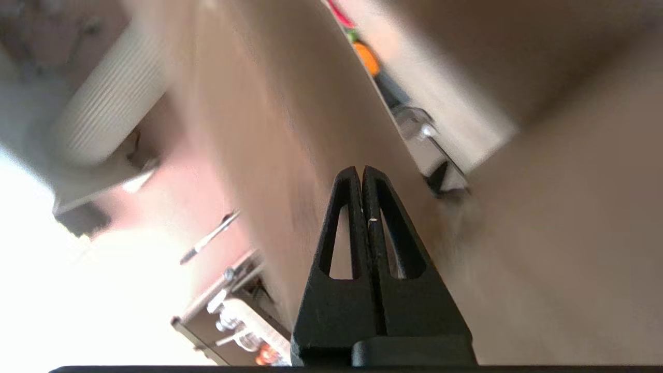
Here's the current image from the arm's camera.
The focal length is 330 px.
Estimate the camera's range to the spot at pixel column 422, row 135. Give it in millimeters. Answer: about 940 millimeters
